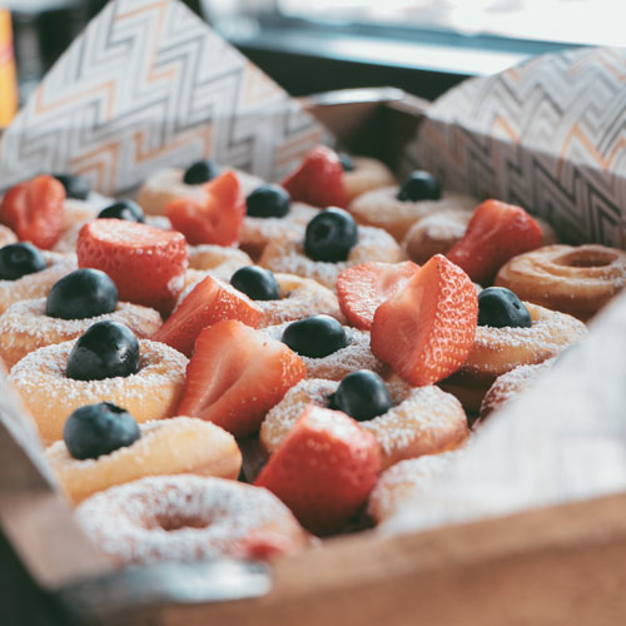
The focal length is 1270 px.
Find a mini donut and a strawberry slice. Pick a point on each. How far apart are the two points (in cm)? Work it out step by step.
Mini donut: at (184, 520), depth ≈ 26.4 cm
Strawberry slice: at (427, 323), depth ≈ 31.2 cm
Gap across the image ≈ 6.8 cm
Depth gap = 31.2 − 26.4 = 4.8 cm
Total distance = √(gap across the image² + depth gap²) = √(6.8² + 4.8²) = 8.3 cm
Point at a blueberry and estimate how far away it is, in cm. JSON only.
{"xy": [99, 430], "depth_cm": 28.1}
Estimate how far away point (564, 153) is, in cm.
42.4
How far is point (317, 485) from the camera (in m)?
0.273
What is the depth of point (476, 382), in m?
0.333
